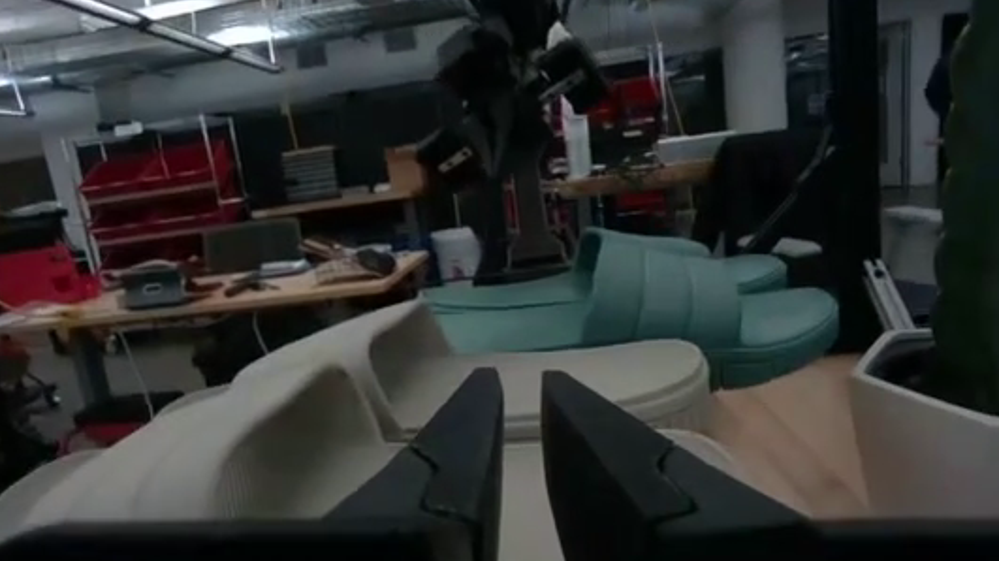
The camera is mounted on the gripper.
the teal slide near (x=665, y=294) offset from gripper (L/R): 9.6 cm to the right
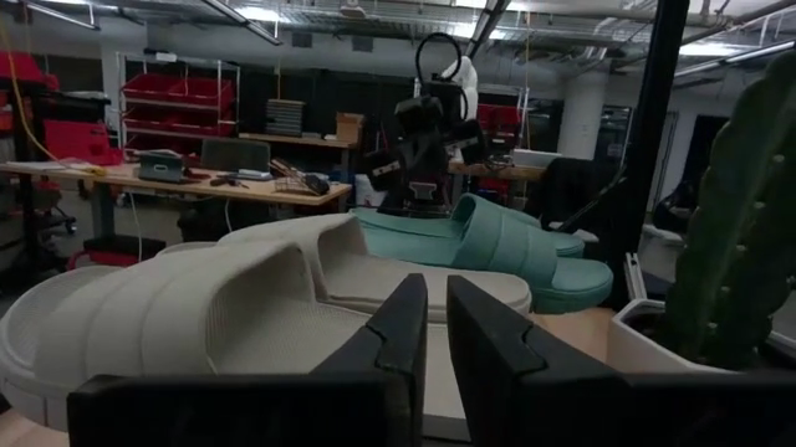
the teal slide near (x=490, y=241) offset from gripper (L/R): 6.4 cm to the right
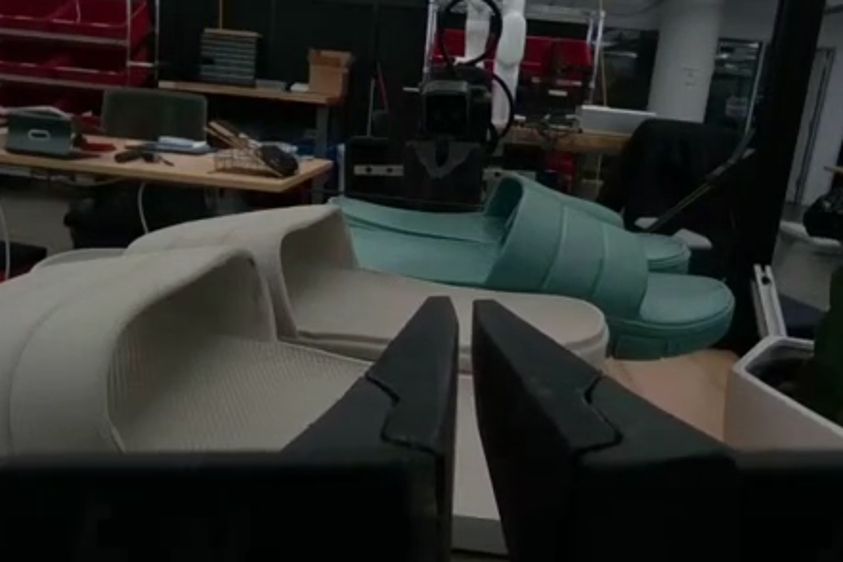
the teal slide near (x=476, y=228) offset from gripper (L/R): 4.1 cm to the right
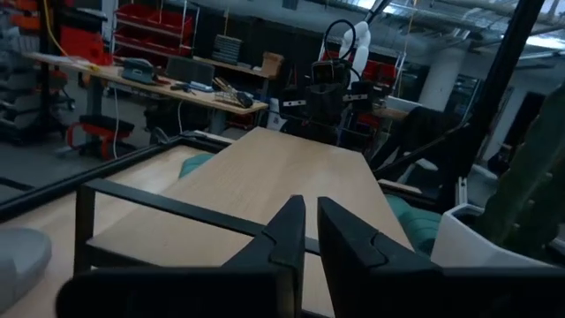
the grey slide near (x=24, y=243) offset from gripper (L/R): 28.1 cm to the left
